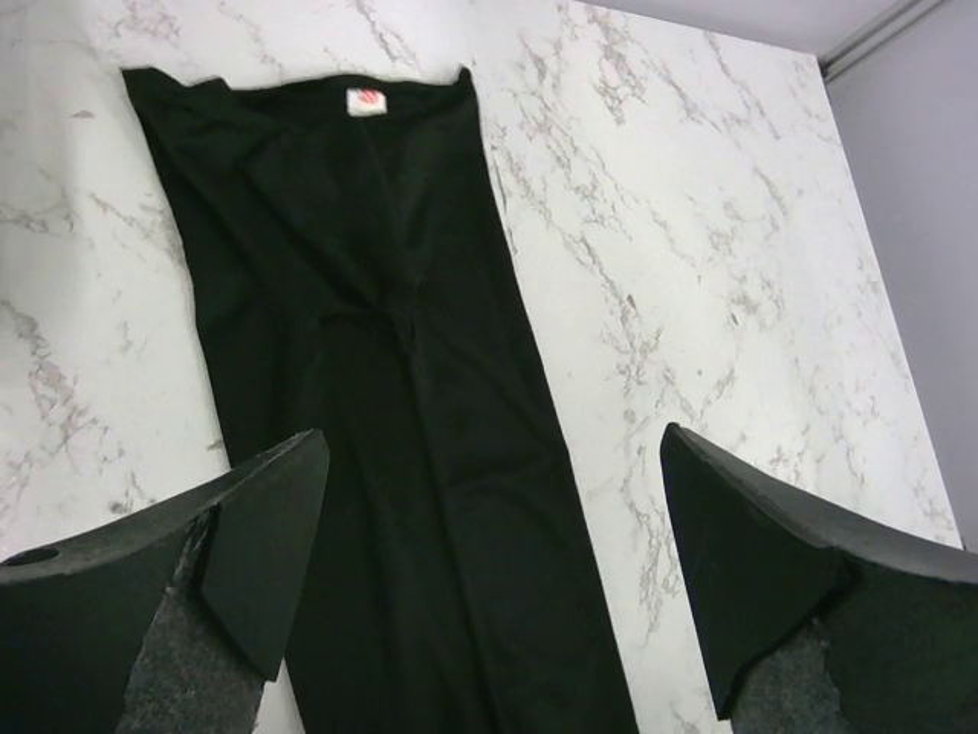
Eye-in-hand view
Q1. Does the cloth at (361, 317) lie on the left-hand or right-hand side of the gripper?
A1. left

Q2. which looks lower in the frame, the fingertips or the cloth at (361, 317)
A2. the fingertips

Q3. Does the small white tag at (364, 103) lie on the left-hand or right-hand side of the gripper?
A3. left

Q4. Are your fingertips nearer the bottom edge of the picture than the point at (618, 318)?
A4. yes

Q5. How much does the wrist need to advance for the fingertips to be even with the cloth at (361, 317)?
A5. approx. 21.9 cm

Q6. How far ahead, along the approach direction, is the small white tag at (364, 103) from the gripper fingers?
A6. approx. 37.6 cm

